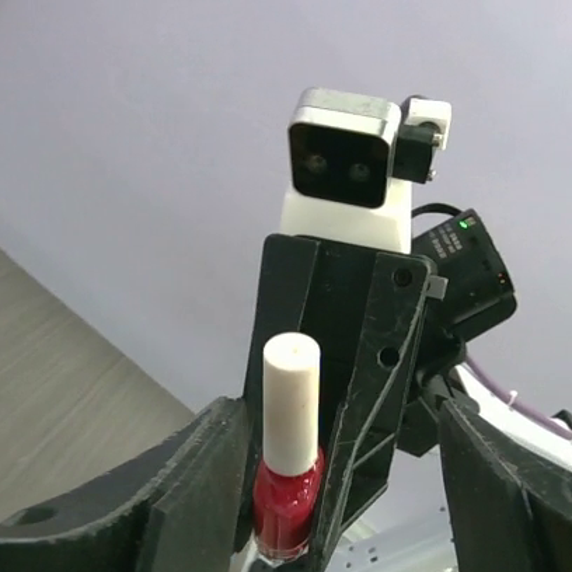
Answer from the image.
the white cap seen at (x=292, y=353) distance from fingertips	0.02 m
